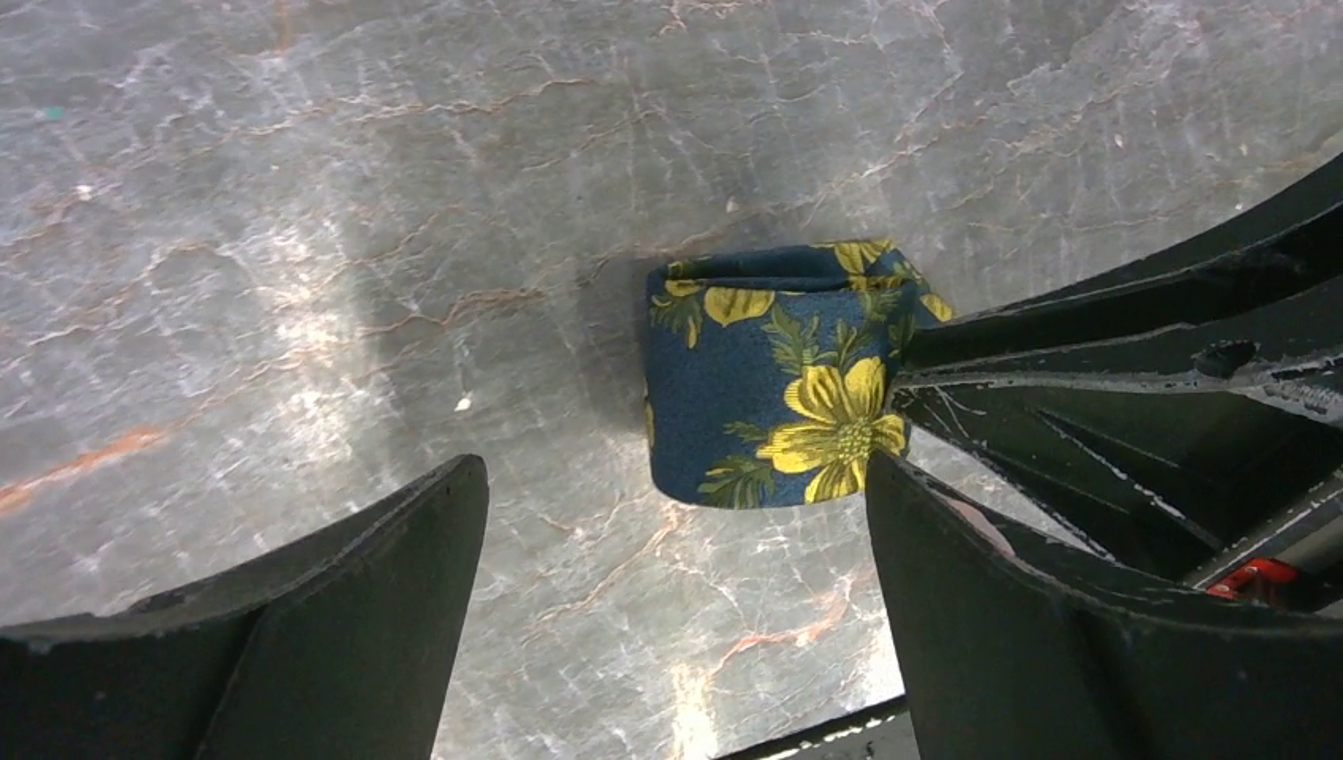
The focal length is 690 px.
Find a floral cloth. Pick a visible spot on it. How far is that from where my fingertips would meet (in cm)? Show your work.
Where the fingertips would meet: pixel (673, 467), depth ~ 14.9 cm
Floral cloth: pixel (786, 323), depth ~ 16.5 cm
Ahead = object depth - fingertip depth = 16.5 - 14.9 = 1.6 cm
Right of the fingertips ~ 2.7 cm
Down from the fingertips ~ -3.3 cm
Total distance = sqrt(ahead**2 + right**2 + down**2) = sqrt(1.6**2 + 2.7**2 + (-3.3)**2) = 4.6 cm
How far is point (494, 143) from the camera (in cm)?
19.8
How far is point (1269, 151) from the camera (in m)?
0.299
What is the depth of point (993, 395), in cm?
16.4
